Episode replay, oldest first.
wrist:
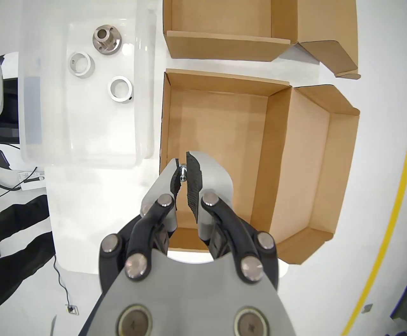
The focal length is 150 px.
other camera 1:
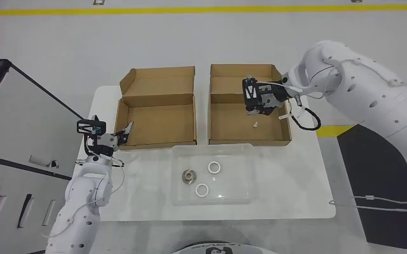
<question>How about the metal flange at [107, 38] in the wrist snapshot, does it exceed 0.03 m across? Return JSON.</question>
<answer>{"answer": true}</answer>
